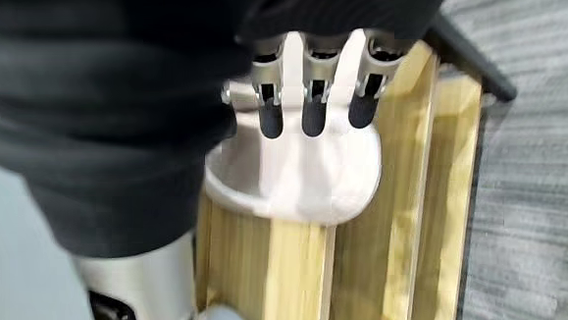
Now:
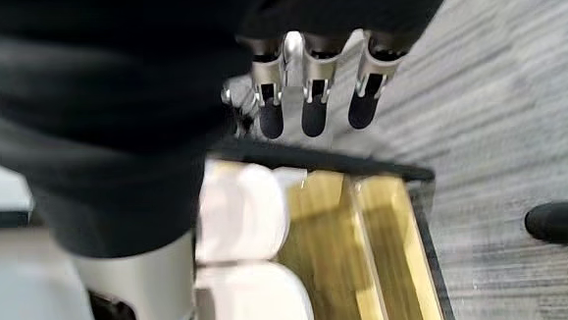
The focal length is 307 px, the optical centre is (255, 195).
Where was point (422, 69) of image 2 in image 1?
out of view
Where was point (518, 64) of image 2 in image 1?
out of view
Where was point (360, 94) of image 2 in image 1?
on the gripper
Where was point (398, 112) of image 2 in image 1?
[503, 8]
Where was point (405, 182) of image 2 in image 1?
[483, 93]
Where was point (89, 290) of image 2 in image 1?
on the gripper
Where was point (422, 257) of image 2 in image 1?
[467, 183]
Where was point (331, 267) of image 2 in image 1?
hidden
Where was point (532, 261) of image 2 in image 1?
out of view
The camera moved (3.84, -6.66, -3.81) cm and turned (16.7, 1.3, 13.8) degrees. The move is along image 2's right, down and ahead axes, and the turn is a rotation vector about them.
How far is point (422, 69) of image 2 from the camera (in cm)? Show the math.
In image 1: out of view, so can't triangulate
Depth ≈ 62.6 cm
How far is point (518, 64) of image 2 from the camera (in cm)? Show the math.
In image 1: out of view, so can't triangulate
Depth ≈ 51.0 cm
